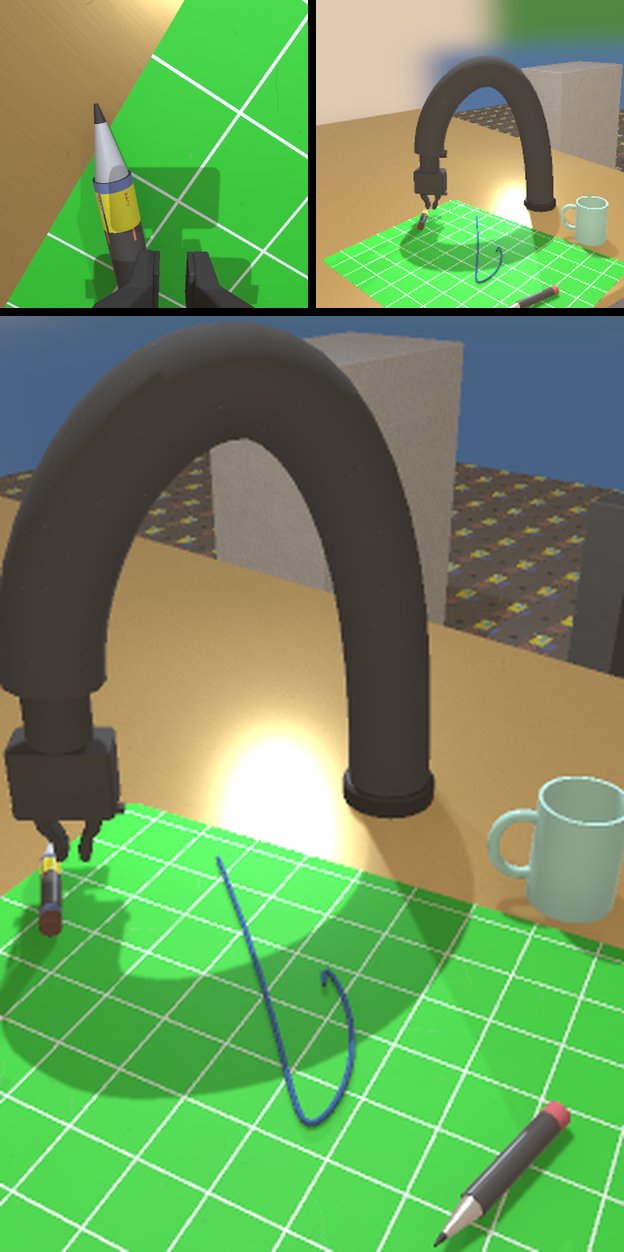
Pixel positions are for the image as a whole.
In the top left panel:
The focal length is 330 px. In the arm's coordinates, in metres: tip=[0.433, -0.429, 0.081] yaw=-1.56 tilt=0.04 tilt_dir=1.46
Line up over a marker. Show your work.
Marker: pixel (116, 202)
Spot straight below the gripper: (174, 226)
Gap right in the image ≈ -0.025 m
Gap up in the image ≈ 0.020 m
Image right, in the arm's axes = (cos(yaw), sin(yaw)) = (cos(-1.56), sin(-1.56)) = (0.011, -1.000)
Image up, in the arm's axes = (-sin(yaw), cos(yaw)) = (1.000, 0.011)
Move = gap right × image right + gap up × image up = -0.025 × (0.011, -1.000) + 0.020 × (1.000, 0.011) = (0.020, 0.025) m
Target = tip + move = (0.433, -0.429) + (0.020, 0.025) = (0.453, -0.404) m
Distance to move = √(0.020² + 0.025²) = 0.032 m
Already lined up (within 0.02 m)? 0.032 ≥ 0.02, so no
